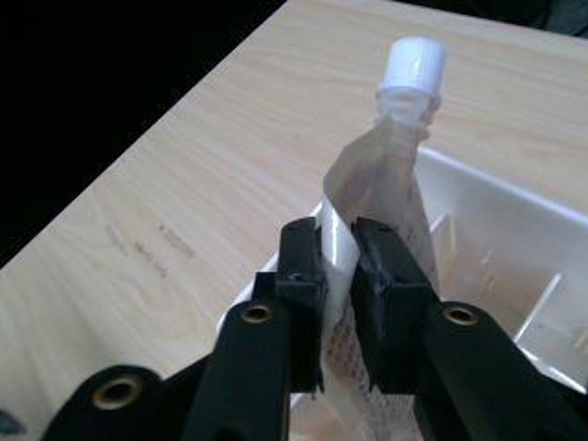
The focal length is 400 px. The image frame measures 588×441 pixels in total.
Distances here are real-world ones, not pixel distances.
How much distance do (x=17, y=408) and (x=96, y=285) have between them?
101 mm

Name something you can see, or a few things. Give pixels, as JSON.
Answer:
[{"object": "pouch", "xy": [384, 197]}]

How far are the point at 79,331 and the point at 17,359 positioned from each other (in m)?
0.059

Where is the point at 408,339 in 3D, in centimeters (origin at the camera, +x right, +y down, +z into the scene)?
(2.1, 2.2, 7.3)

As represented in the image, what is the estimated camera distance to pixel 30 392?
298 mm

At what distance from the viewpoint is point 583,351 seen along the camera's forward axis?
0.647 ft

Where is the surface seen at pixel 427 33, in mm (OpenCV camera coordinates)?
(120, -168, 357)

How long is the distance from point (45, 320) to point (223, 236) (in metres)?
0.167

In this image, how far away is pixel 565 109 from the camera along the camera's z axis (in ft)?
0.906

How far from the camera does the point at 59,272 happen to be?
0.352 metres

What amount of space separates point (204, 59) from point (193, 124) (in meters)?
0.217

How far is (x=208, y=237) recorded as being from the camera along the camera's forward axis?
31.7 cm

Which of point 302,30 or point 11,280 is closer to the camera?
point 11,280

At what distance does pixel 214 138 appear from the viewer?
37.7cm

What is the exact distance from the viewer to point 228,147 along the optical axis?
363mm

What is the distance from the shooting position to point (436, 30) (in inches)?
14.03

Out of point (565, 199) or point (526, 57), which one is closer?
point (565, 199)

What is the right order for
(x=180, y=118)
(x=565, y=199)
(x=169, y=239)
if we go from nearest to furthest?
(x=565, y=199)
(x=169, y=239)
(x=180, y=118)
